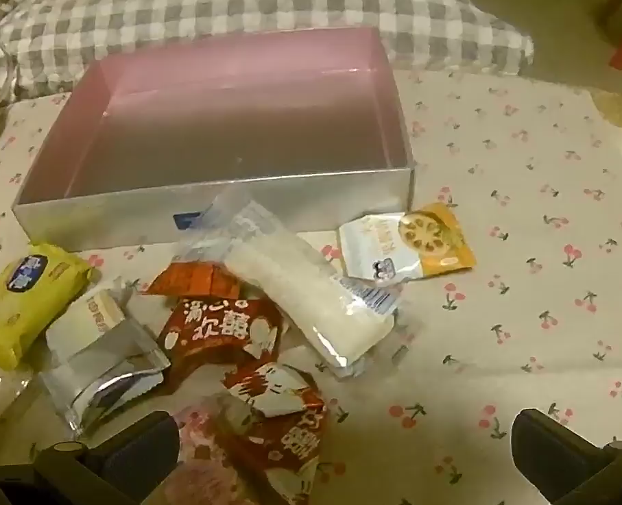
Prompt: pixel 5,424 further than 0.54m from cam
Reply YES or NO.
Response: NO.

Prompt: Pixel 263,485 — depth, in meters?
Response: Depth: 0.215m.

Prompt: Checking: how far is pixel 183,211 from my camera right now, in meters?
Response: The depth is 0.299m.

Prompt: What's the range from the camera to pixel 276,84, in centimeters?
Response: Maybe 43.3cm.

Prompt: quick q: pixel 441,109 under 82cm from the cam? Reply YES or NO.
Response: YES.

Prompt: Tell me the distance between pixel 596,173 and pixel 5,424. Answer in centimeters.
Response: It's about 43.4cm.

